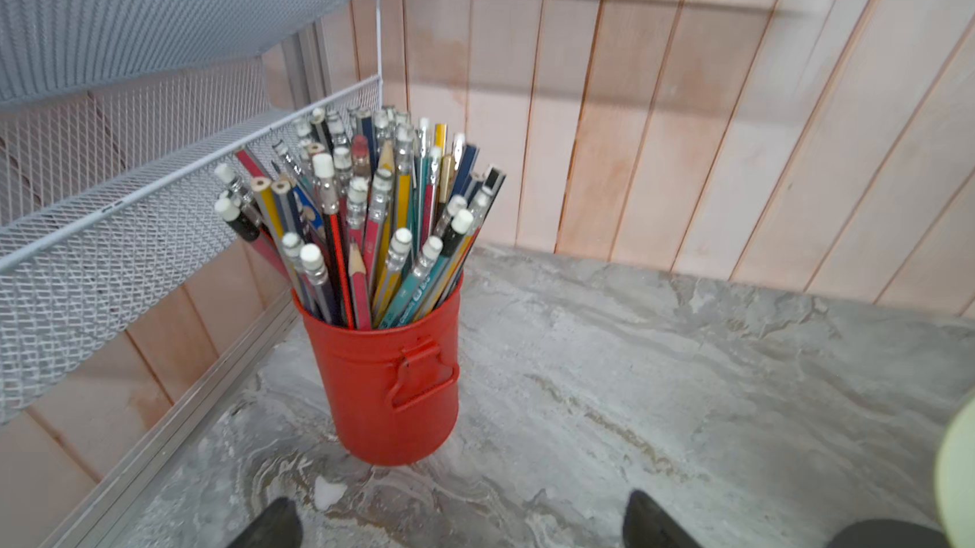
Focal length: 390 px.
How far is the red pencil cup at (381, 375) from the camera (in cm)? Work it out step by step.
True size ≈ 7.7 cm
Edge pixels: (322, 380), (459, 369)
Apparent size = √((459 - 322)² + (380 - 369)²) = 137 px
Depth = focal length × true size / apparent size = 390 × 7.7 / 137 = 21.9 cm
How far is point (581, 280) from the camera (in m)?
0.399
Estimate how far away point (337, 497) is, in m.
0.233
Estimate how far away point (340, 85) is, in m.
0.419
